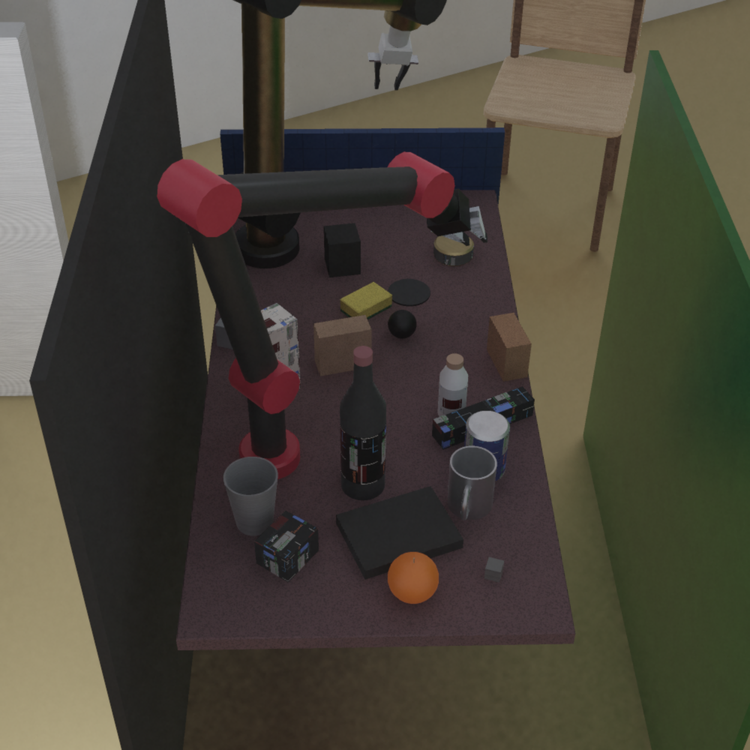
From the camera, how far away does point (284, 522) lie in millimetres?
1928

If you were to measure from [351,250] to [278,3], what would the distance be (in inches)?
20.70

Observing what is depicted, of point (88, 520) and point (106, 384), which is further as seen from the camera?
point (106, 384)

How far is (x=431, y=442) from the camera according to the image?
2.146m

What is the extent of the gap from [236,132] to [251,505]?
3.462ft

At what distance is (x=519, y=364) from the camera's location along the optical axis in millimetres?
2250

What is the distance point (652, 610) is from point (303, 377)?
0.945 meters

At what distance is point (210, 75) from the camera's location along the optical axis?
4.335 meters

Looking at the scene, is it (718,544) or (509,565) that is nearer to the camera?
(509,565)

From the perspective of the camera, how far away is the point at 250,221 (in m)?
2.476

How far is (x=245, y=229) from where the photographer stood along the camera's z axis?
2.575 m

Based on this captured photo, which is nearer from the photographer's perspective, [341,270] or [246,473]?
[246,473]

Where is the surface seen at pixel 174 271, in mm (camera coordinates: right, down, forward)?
(-428, -220, 2553)

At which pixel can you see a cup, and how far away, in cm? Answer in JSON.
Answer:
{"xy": [250, 482], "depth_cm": 198.9}

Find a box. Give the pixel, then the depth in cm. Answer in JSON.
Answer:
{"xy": [398, 530], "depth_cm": 196.1}

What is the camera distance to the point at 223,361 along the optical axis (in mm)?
2308

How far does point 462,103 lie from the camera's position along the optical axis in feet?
15.490

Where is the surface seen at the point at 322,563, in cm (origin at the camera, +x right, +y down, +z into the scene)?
(-8.4, 30.5, 193.8)

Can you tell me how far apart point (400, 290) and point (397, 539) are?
68.5 cm
